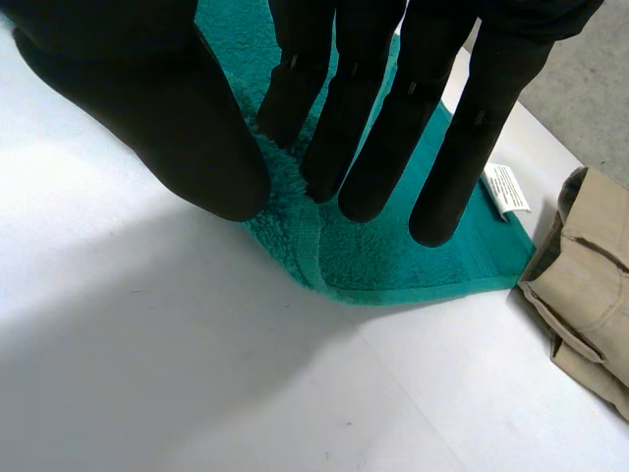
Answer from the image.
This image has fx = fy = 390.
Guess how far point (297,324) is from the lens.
6.1 inches
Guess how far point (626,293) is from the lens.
8.3 inches
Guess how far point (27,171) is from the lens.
5.4 inches
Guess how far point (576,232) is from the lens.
9.3 inches
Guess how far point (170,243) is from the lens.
5.8 inches
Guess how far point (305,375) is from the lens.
5.8 inches
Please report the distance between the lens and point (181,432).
4.8 inches
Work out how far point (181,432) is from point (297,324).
2.2 inches
